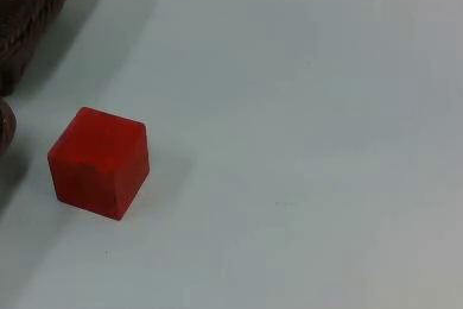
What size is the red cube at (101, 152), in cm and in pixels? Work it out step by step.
Real span ≈ 6.6 cm
Edges: (83, 208), (114, 116)
Span in pixels = √((114 − 83)² + (208 − 116)²) = 97 px
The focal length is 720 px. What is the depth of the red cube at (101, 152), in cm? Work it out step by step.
Distance from the camera = focal length × real span / span in pixels = 720 × 6.6 / 97 = 49.0 cm
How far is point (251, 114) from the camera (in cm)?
54.8
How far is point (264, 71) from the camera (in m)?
0.58
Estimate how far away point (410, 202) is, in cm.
48.7
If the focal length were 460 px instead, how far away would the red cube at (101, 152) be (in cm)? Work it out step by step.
Distance from the camera = focal length × real span / span in pixels = 460 × 6.6 / 97 = 31.3 cm
